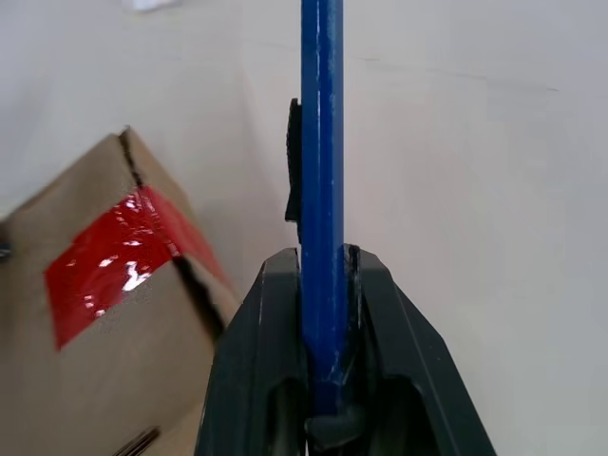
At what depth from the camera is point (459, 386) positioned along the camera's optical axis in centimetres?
5.7

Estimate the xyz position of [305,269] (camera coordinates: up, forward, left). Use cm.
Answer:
(-0.8, 6.7, -0.1)

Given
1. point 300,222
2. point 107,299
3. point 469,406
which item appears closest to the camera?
point 469,406

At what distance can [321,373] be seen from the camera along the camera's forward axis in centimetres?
6.2

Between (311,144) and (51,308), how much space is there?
13.8 centimetres

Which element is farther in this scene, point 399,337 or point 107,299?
point 107,299

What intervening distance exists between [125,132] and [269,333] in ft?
0.523

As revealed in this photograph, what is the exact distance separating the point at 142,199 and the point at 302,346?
116 mm

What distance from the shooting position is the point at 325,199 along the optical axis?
6.9cm

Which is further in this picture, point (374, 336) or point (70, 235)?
point (70, 235)

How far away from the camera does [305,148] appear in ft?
0.235

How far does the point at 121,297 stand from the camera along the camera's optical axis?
5.56 inches

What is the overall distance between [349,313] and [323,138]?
0.033m

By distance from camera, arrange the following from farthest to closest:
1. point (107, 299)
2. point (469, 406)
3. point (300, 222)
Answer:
point (107, 299), point (300, 222), point (469, 406)

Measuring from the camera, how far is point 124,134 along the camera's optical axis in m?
0.184

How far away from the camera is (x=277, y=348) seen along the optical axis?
0.197ft

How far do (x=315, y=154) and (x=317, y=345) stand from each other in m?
0.034

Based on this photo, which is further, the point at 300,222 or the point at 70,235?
the point at 70,235

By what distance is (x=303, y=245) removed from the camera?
0.226ft

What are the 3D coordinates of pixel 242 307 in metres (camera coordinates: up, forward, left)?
(-0.015, 0.069, 0.010)

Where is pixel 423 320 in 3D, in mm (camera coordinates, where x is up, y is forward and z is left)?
(-17, 67, -22)

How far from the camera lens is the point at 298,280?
2.96 inches

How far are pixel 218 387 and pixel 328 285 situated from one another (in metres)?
0.024
